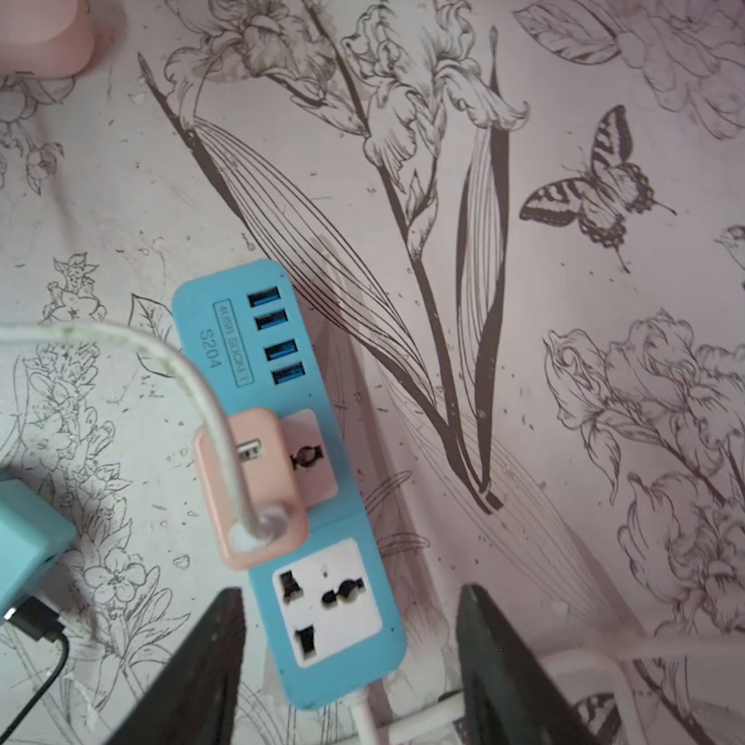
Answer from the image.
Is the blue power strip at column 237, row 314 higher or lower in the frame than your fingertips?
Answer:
The blue power strip at column 237, row 314 is higher in the frame.
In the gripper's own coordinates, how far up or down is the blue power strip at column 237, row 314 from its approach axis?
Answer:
The gripper should go 2.4cm up.
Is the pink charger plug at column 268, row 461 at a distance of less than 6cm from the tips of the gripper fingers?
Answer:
yes
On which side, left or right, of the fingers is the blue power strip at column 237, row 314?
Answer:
The blue power strip at column 237, row 314? left.
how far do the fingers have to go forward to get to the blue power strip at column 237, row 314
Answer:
10.6cm in the pointing direction.
